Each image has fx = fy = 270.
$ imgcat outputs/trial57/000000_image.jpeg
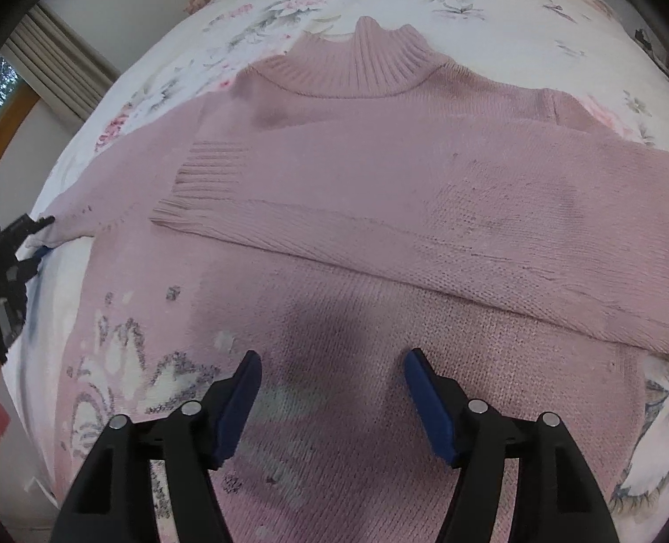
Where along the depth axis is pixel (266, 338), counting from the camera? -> 12.9 cm
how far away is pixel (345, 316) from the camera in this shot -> 12.3 cm
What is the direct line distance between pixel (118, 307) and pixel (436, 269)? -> 22.4 cm
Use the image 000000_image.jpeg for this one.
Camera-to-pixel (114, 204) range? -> 21.5 cm
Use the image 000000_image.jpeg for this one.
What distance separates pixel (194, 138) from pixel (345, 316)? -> 22.0 cm
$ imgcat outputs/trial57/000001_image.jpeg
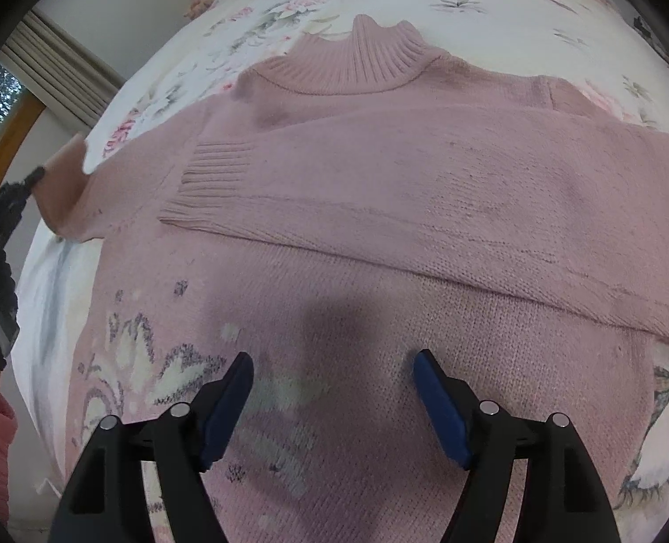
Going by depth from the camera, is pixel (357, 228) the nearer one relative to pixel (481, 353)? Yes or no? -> no
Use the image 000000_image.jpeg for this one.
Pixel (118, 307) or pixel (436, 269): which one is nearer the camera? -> pixel (436, 269)
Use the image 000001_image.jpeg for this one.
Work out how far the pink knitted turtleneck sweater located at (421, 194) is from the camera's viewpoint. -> 13.2 cm
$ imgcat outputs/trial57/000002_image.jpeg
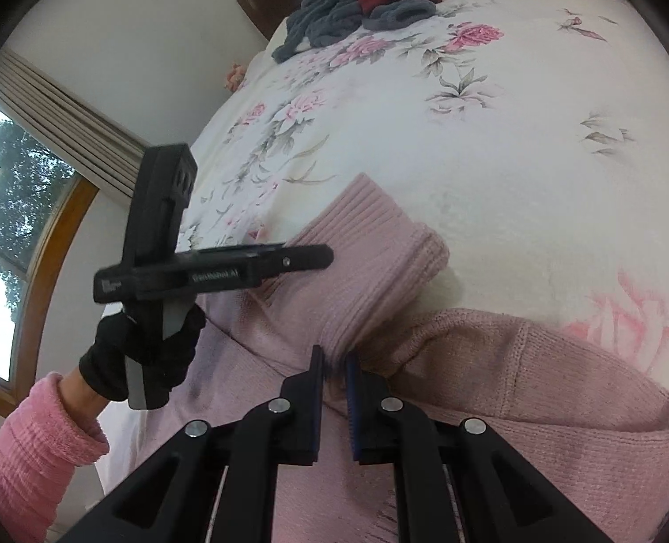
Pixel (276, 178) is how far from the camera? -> 34.5 cm
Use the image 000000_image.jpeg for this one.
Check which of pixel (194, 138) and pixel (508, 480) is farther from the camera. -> pixel (194, 138)
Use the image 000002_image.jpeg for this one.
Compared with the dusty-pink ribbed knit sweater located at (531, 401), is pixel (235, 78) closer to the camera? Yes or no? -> no
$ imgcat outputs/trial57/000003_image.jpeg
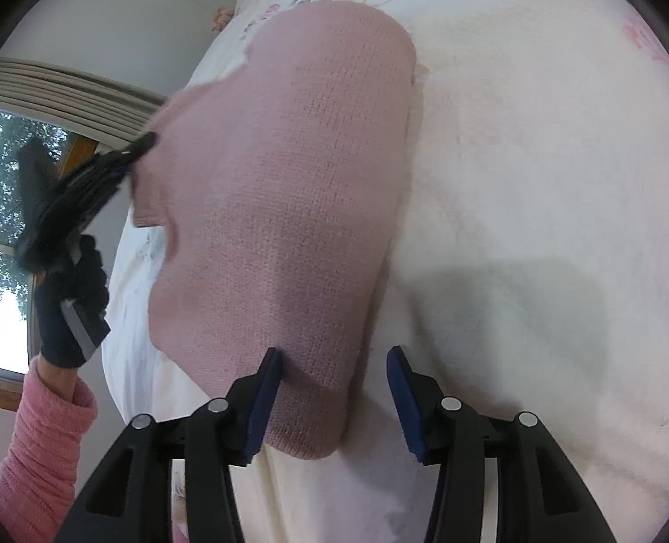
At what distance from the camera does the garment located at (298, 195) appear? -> 11.8 cm
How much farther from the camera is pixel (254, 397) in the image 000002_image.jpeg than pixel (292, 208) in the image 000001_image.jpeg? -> 3.3 cm
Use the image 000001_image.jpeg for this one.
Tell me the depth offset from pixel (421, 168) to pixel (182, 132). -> 9.9 cm
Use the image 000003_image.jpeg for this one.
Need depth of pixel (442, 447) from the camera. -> 6.0 cm
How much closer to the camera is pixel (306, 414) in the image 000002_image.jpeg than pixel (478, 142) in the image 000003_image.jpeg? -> 3.5 cm
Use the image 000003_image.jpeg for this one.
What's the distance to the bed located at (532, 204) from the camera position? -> 9.1 cm
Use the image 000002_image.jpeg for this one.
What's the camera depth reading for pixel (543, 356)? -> 8.9 cm
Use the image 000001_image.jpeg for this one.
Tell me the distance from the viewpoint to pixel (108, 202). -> 25.1 cm
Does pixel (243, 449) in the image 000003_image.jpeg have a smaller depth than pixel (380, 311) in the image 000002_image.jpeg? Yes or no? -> yes
